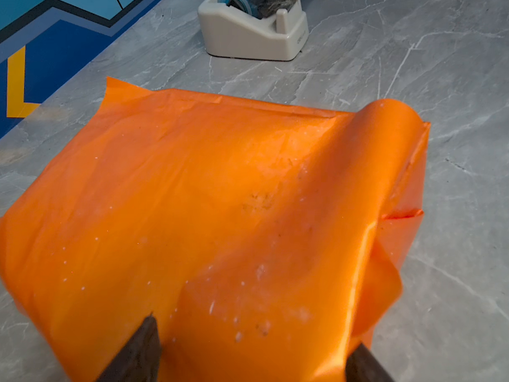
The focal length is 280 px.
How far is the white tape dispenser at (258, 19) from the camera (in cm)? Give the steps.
Actual size: about 12.0 cm
Edges: (197, 15), (307, 23)
Apparent size = sqrt((307 - 197)^2 + (23 - 15)^2) = 110 px
Distance = focal length * actual size / apparent size = 280 * 12.0 / 110 = 30.5 cm
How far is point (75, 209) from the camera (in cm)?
14.0
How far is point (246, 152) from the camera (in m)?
0.124
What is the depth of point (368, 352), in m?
0.077
